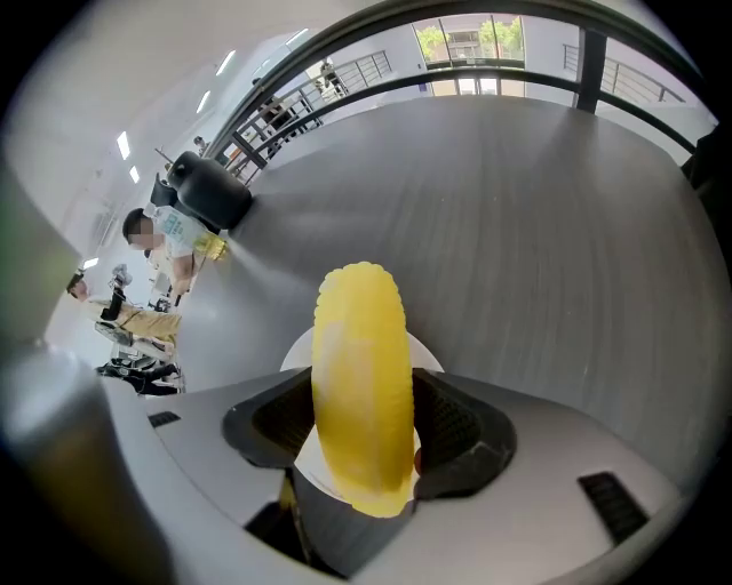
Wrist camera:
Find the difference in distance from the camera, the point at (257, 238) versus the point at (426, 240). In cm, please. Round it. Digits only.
14
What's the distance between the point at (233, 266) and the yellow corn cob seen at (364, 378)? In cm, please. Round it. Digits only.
36
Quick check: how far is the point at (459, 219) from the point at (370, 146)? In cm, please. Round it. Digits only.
22
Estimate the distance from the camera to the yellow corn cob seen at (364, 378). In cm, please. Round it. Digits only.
6
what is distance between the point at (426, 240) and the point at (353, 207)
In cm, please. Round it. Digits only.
10
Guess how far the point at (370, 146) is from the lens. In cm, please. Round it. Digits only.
24
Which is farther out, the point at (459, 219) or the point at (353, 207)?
point at (353, 207)
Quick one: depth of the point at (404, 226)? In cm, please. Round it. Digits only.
16
